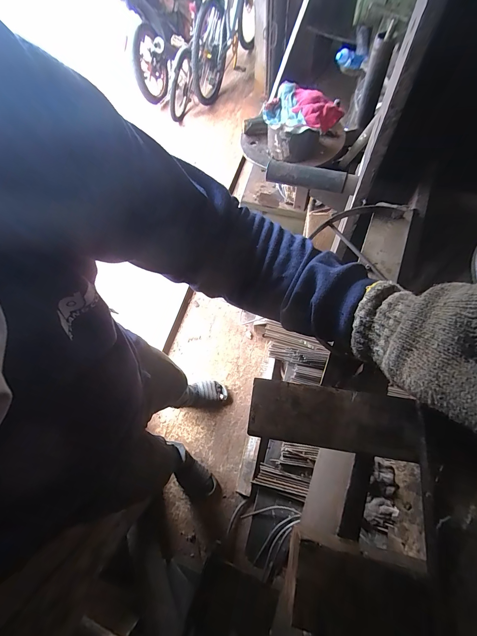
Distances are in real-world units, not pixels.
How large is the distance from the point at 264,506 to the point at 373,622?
1.972 ft

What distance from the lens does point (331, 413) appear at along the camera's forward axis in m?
0.237

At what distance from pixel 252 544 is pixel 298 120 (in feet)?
3.168

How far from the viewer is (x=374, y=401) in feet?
0.784

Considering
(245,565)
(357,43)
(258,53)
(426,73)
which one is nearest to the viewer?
(426,73)

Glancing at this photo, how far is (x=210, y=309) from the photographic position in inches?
56.38

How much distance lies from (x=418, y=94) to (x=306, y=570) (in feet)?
1.692

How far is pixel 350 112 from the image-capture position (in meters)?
1.951

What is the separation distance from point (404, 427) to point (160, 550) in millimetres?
1063

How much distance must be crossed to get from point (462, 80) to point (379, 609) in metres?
0.539

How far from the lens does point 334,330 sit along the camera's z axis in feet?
0.769

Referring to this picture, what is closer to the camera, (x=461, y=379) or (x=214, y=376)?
(x=461, y=379)

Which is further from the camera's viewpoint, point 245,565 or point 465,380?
point 245,565

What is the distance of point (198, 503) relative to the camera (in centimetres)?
105.4

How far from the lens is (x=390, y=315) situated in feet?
0.655

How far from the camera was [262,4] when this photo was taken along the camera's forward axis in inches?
77.35

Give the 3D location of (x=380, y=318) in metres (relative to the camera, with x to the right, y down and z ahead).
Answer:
(0.105, 0.000, 0.205)

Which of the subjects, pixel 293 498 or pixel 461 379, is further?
pixel 293 498

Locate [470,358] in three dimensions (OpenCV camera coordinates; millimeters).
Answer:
(129, 22, 154)

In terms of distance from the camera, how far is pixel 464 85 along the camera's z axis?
0.345 meters

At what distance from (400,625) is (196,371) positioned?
3.854 ft

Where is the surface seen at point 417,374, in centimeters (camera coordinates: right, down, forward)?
(10.9, 3.4, 16.8)

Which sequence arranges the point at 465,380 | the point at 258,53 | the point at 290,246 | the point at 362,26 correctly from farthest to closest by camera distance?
the point at 258,53
the point at 362,26
the point at 290,246
the point at 465,380
